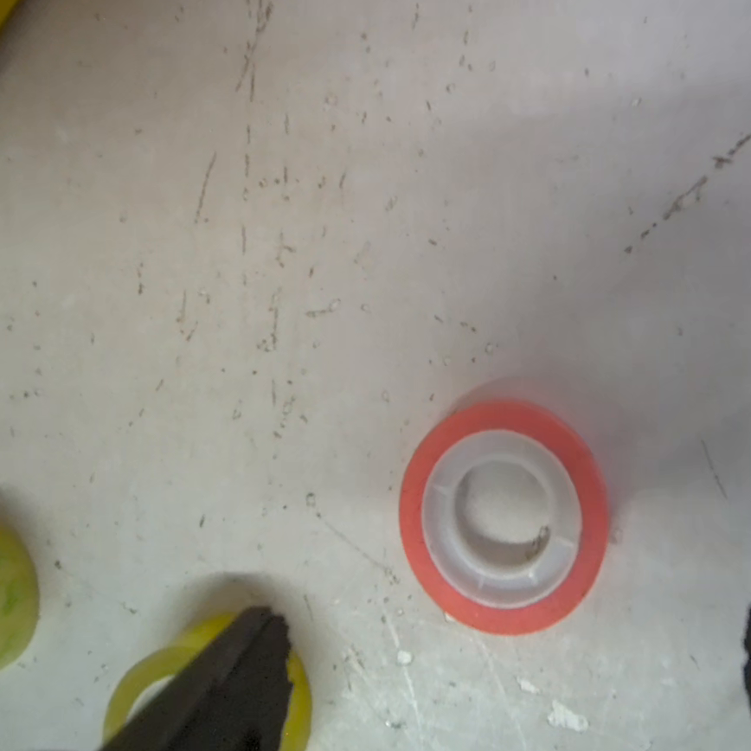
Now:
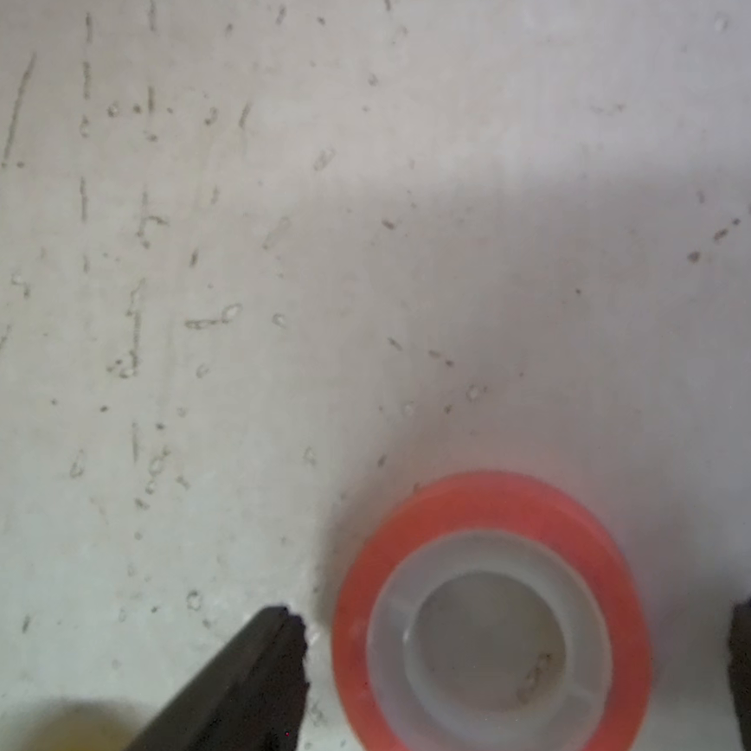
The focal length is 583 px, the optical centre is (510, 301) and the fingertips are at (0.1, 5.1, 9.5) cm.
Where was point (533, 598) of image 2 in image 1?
[529, 478]
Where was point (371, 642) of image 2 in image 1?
[424, 515]
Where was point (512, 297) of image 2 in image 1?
[512, 283]
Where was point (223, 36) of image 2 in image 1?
[329, 133]
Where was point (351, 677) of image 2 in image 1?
[413, 540]
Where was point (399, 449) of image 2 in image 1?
[442, 388]
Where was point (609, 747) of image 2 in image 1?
[582, 577]
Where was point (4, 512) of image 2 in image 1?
[190, 445]
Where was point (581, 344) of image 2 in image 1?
[558, 311]
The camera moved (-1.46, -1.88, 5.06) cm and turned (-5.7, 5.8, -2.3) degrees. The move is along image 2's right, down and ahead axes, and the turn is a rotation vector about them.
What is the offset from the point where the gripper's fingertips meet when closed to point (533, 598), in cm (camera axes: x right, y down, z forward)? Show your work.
Same point in image 1: (529, 478)
Lens distortion: small
With the camera's turn undone = (529, 478) rotated by (5.7, -5.8, 2.3) degrees = (464, 416)
Shift in y = 416 - 598 = -182 px
Pixels from centre = 416 - 301 = 115 px
Depth = (focal length * move down - pixels from centre * move ahead) / shift = (583 * (-1.88) - 115 * 5.06) / (-182) = (-1096.04 - 581.9) / (-182) = -1677.94 / (-182) = 9.2 cm
Right of the camera ≈ 0.4 cm
Down from the camera ≈ 4.4 cm
From the fingertips = (right, down, depth) - fingertips = (0.4, 4.4, 9.2) - (0.1, 5.1, 9.5) = (0.3, -0.7, -0.3) cm
Would the fingertips close on that exact spot? yes
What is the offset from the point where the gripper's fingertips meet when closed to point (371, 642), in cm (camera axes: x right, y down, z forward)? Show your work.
Same point in image 1: (424, 515)
Lens distortion: small
With the camera's turn undone = (424, 515) rotated by (5.7, -5.8, 2.3) degrees = (359, 450)
Shift in y = 450 - 642 = -192 px
Pixels from centre = 450 - 301 = 149 px
Depth = (focal length * move down - pixels from centre * move ahead) / shift = (583 * (-1.88) - 149 * 5.06) / (-192) = (-1096.04 - 753.94) / (-192) = -1849.98 / (-192) = 9.6 cm
Right of the camera ≈ -2.3 cm
Down from the camera ≈ 5.3 cm
From the fingertips = (right, down, depth) - fingertips = (-2.3, 5.3, 9.6) - (0.1, 5.1, 9.5) = (-2.4, 0.2, 0.1) cm
Would the fingertips close on that exact spot? maybe
